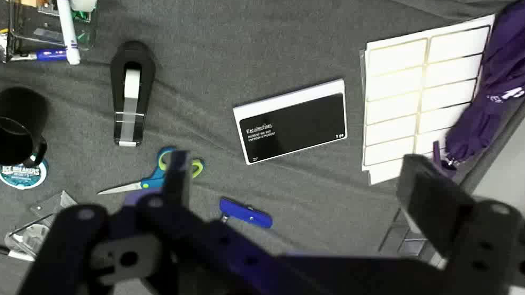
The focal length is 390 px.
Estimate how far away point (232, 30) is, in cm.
59.9
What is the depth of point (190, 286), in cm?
9.7
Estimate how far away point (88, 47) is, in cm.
52.9
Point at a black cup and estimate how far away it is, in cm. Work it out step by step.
Location: (6, 138)
Endpoints: (6, 165), (11, 87)
Apparent span = √((11 − 6)² + (165 − 87)²) = 78 px
True span ≈ 11.7 cm
Distance = focal length × true span / apparent span = 390 × 11.7 / 78 = 58.5 cm
